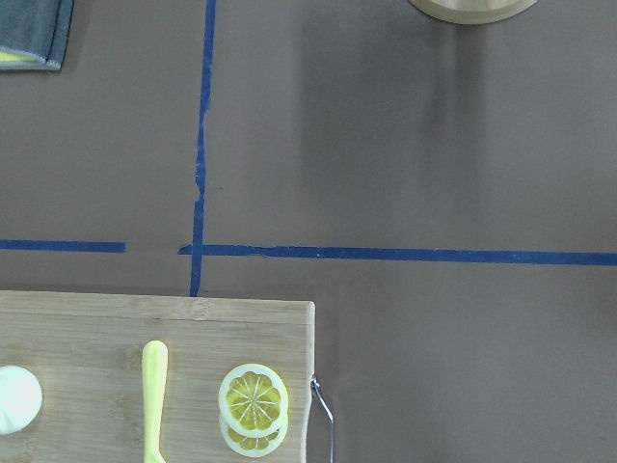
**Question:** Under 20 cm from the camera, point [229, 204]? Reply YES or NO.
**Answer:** NO.

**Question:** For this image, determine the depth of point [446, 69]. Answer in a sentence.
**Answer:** I'd say 38.6 cm.

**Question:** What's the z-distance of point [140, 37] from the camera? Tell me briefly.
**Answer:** Maybe 44.1 cm.

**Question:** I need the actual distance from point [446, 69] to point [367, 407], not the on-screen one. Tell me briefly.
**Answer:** approx 29.6 cm

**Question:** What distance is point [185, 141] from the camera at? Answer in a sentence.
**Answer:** It's about 42.3 cm away.

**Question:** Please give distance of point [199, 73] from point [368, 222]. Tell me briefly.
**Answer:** Roughly 21.6 cm in a straight line.

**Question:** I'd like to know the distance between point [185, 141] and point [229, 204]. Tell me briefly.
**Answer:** 7.6 cm

